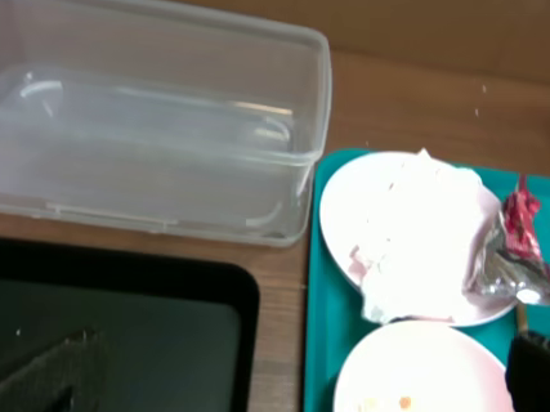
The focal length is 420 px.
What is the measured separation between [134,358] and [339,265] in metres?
0.157

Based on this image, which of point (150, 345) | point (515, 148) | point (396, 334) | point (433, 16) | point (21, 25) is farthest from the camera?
point (433, 16)

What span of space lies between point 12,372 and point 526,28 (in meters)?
0.661

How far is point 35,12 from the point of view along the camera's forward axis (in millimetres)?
400

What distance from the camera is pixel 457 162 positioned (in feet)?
1.493

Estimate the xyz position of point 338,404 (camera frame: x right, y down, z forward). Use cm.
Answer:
(3.8, 11.7, 24.6)

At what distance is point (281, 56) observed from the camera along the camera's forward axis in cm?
40.5

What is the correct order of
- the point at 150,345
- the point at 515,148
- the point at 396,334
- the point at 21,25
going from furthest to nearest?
the point at 515,148 → the point at 21,25 → the point at 150,345 → the point at 396,334

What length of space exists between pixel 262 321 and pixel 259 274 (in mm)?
39

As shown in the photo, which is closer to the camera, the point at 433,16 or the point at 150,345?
the point at 150,345

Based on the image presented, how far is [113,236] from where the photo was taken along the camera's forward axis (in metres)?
0.345

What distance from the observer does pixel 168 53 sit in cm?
41.9

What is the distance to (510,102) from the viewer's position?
55.4 cm

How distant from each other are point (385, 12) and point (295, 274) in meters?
0.393

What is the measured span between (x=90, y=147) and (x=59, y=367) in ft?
0.762

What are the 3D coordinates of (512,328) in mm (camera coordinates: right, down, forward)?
(191, 99, 322)

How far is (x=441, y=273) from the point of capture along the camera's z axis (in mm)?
345

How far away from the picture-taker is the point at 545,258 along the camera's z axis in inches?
14.79

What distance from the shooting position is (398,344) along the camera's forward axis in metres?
0.272

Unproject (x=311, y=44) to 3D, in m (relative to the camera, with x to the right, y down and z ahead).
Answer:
(0.034, -0.151, 0.386)

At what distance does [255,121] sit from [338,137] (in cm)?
9.2

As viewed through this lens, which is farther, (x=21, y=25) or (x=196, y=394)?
(x=21, y=25)

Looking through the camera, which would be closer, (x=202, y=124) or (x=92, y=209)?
(x=92, y=209)
